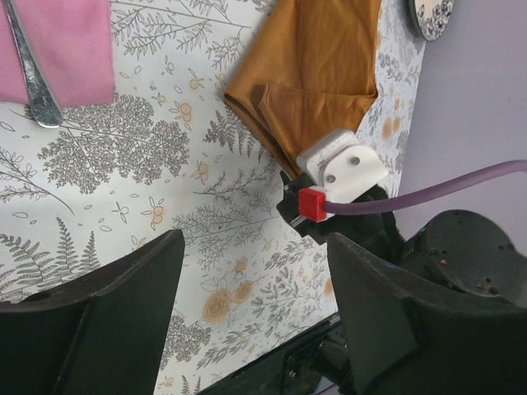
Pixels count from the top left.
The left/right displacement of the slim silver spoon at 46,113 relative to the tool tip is one hundred forty millimetres left.
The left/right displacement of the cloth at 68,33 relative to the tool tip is one hundred twenty-three millimetres left.
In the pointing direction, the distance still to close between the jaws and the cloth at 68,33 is one hundred thirty-five millimetres.
